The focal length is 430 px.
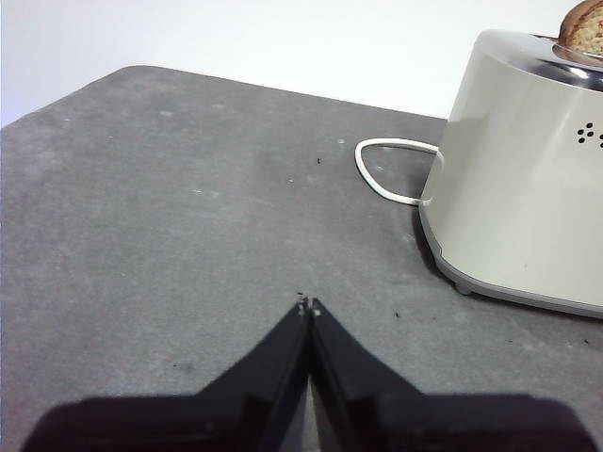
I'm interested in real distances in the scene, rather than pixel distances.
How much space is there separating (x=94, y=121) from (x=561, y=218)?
504mm

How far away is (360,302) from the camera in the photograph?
320 millimetres

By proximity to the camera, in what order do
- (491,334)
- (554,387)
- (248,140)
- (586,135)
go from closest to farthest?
(586,135) → (554,387) → (491,334) → (248,140)

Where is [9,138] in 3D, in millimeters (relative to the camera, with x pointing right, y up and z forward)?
(-316, 93, 453)

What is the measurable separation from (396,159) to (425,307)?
28.3 cm

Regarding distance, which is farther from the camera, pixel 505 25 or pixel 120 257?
pixel 505 25

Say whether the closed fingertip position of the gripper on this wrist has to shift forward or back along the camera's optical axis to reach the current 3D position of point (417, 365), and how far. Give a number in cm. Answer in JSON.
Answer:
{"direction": "forward", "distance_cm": 14.6}

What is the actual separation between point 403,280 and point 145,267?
0.20 m

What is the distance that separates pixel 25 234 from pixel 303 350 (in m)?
0.31

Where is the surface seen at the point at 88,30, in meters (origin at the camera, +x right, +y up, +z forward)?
(-0.371, 0.330, 0.722)

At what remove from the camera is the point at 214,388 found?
3.20 inches

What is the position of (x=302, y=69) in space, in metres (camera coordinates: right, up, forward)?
(-0.010, 0.273, 0.744)

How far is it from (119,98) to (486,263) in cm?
53.0

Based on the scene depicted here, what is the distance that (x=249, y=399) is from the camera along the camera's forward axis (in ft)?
0.19

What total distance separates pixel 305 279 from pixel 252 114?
370mm

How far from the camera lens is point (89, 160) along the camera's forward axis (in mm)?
440

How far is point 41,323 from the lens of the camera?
0.860 feet

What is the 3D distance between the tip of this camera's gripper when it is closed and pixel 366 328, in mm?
178

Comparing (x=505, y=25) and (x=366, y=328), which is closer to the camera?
(x=366, y=328)

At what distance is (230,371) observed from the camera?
8.8 cm

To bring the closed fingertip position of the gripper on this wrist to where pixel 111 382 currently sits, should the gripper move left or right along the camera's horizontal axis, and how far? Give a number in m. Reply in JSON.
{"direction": "left", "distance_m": 0.108}

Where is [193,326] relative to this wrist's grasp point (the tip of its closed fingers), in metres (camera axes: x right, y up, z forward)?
(-0.075, -0.038, 0.146)

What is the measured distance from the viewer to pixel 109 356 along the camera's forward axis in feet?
0.82

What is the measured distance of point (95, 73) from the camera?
0.76 metres

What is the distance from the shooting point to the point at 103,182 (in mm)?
409

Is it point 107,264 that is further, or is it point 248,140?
point 248,140

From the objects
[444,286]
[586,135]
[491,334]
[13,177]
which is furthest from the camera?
[13,177]
